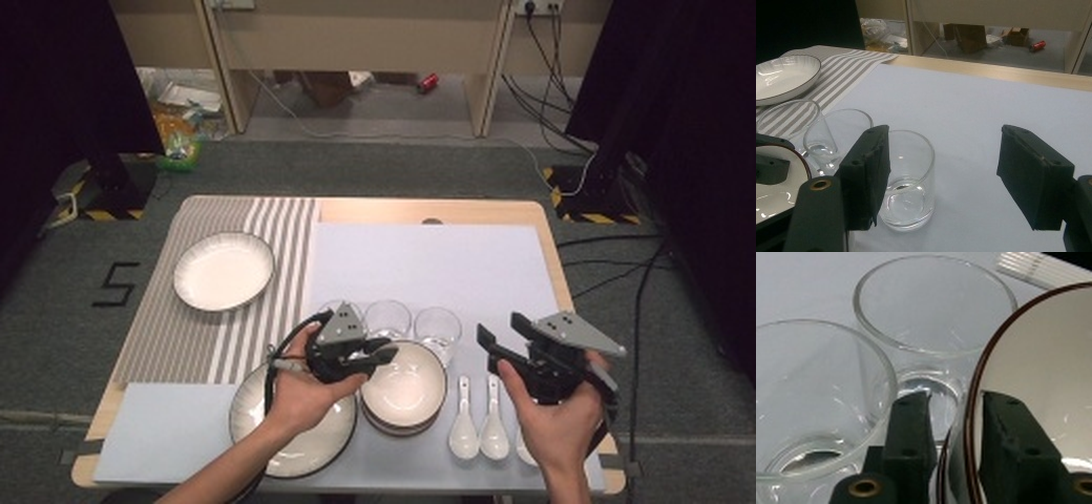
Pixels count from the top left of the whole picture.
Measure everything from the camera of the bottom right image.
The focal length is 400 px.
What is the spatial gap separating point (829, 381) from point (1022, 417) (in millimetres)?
121

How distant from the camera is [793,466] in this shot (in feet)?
0.652

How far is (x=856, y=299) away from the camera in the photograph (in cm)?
17.5

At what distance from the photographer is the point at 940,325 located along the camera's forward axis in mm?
222

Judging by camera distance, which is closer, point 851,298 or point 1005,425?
point 1005,425

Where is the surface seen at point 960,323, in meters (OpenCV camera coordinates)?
(0.019, -0.029, 0.213)

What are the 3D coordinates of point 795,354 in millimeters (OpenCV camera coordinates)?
(-54, -10, 166)

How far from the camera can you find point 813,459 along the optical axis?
20.3 cm

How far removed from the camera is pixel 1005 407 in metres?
0.086

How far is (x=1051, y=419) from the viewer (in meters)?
0.147

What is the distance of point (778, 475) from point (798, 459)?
0.296 feet

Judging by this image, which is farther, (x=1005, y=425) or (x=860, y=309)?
(x=860, y=309)

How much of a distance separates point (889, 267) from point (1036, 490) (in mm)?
150

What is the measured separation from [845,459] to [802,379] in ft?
0.262

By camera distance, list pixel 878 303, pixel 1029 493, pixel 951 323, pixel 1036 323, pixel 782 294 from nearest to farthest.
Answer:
pixel 1029 493, pixel 1036 323, pixel 878 303, pixel 951 323, pixel 782 294

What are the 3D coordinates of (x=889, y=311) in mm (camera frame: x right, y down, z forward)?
(-18, -34, 202)

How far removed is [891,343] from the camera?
0.511 feet

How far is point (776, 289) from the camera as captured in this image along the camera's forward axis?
1.039 ft

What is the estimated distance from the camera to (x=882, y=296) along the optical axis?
19.4cm

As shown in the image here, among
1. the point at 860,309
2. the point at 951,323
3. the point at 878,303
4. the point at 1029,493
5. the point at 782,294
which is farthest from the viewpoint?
the point at 782,294

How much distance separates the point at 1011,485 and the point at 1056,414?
83mm

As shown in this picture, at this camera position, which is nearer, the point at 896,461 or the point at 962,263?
the point at 896,461
